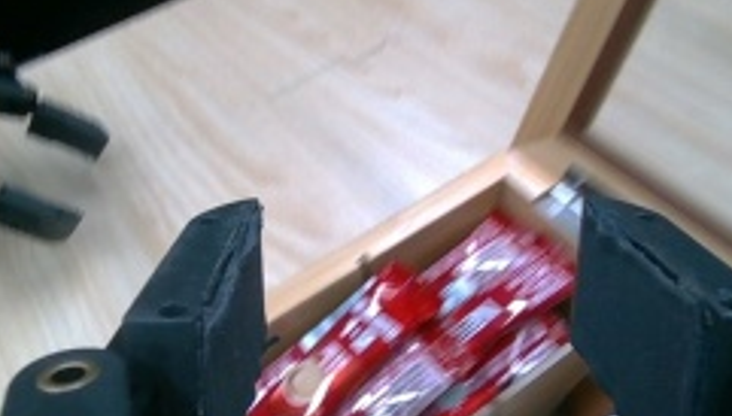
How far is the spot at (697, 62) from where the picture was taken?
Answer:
Around 16.2 inches
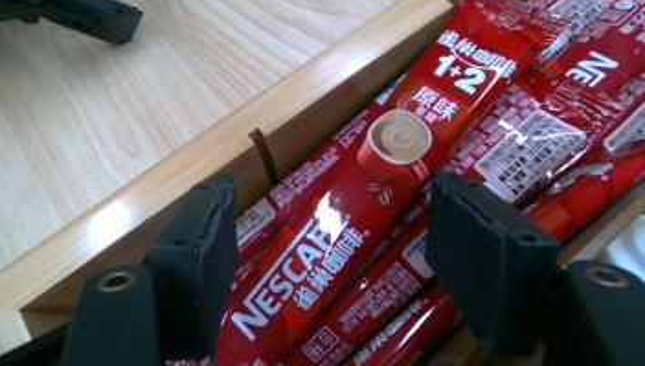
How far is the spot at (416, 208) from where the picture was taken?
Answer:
Around 4.2 inches
